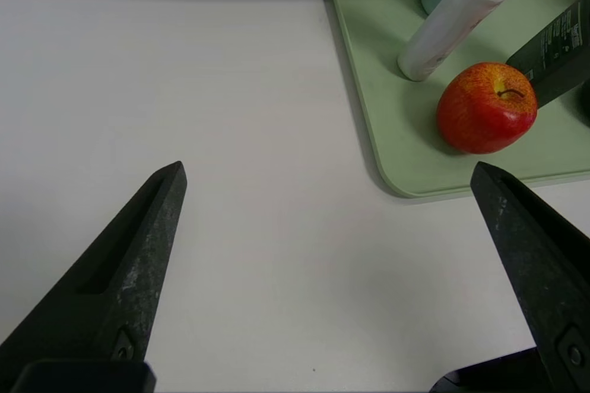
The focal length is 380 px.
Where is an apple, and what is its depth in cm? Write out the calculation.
Location: (487, 109)
Opposite edges: (457, 76), (513, 141)
Apparent span = √((513 - 457)² + (141 - 76)²) = 86 px
True span ≈ 7.3 cm
Distance from the camera = focal length · true span / apparent span = 380 · 7.3 / 86 = 32.3 cm
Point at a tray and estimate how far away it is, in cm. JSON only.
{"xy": [561, 152], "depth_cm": 40.3}
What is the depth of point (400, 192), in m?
0.337
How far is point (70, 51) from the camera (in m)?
0.320
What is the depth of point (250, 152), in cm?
32.7
